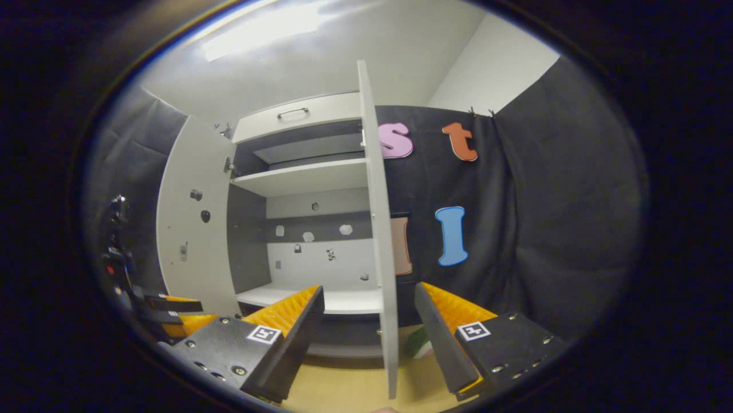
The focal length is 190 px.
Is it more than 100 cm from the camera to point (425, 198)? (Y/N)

N

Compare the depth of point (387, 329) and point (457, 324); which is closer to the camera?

point (457, 324)

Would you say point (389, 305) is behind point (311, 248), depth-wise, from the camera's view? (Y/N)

N

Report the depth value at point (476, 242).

~78.9 cm

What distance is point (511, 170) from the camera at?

~81.3 cm

